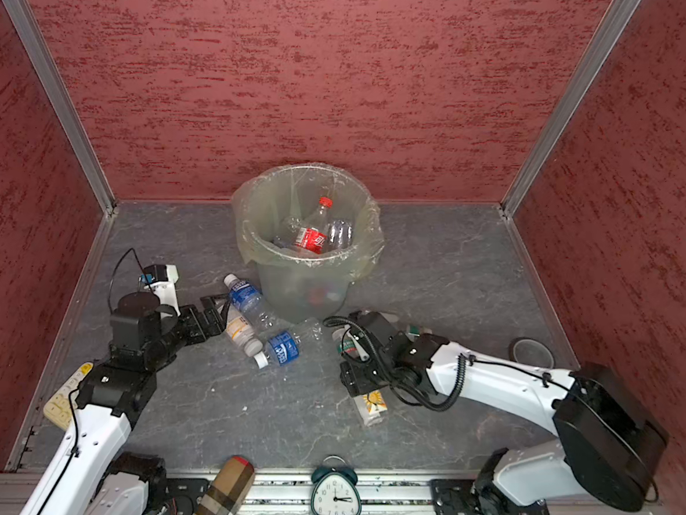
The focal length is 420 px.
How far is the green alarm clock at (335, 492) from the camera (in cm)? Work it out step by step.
Edges: (311, 492), (359, 492)
True size ≈ 8.4 cm
Apparent size = 359 − 311 = 48 px
Depth = focal length × true size ÷ apparent size = 420 × 8.4 ÷ 48 = 73.5 cm
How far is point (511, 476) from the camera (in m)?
0.616
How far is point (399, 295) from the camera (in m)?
1.045
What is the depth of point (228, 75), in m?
0.952
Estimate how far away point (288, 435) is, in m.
0.837
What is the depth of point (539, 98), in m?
1.006
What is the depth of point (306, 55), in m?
0.914
